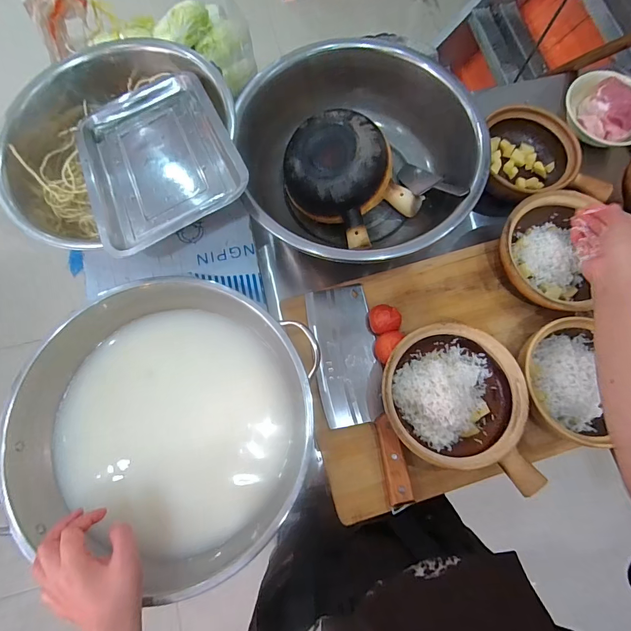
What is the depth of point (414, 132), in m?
0.515
